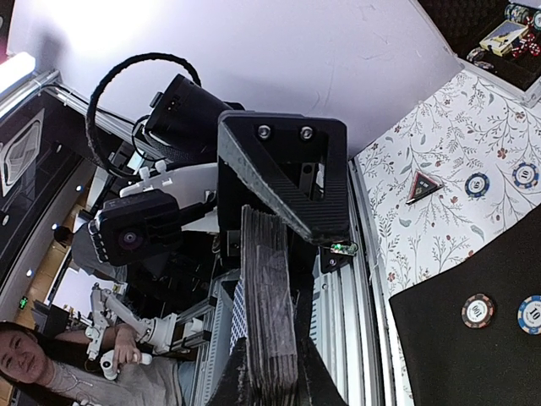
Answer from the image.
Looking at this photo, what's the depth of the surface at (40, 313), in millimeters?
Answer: 2169 mm.
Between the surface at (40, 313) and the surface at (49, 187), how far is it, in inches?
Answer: 101.9 in.
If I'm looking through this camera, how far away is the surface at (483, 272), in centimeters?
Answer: 27.9 cm.
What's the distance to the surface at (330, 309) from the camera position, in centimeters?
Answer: 46.2 cm.
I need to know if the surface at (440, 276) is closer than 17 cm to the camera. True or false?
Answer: False.
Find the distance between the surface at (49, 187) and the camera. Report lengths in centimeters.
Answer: 387.3 cm.
